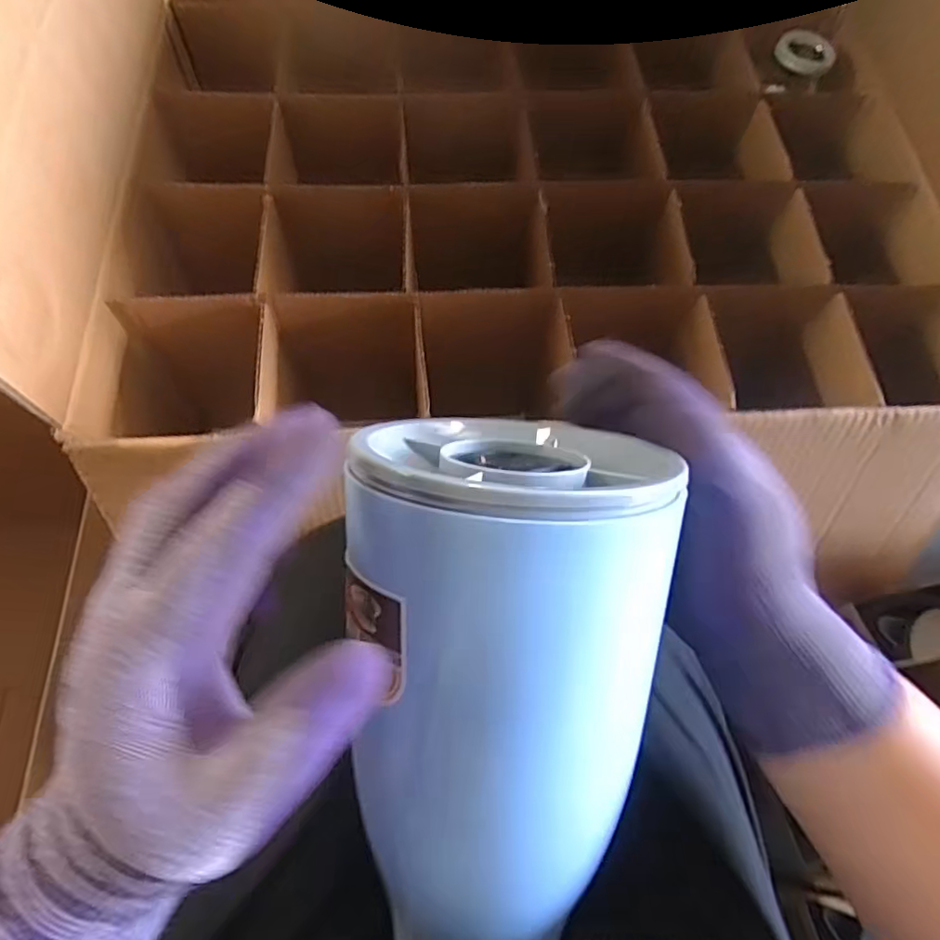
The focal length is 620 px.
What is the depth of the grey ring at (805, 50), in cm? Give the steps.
Edge pixels: (772, 53), (837, 53)
Physical span ~ 6.8 cm
Apparent span = 837 - 772 = 65 px
Distance = focal length * physical span / apparent span = 620 * 6.8 / 65 = 64.9 cm
